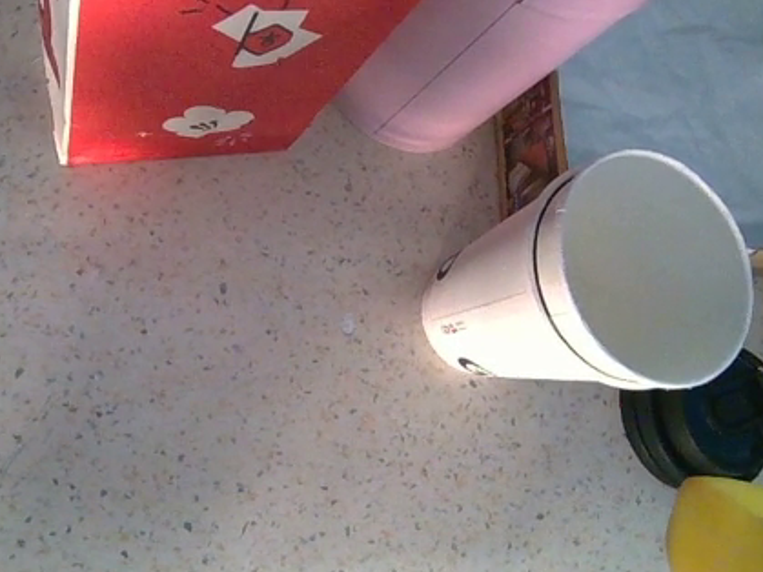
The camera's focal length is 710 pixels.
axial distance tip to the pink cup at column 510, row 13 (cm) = 20.6
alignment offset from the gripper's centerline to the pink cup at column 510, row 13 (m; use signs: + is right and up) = 0.070, 0.033
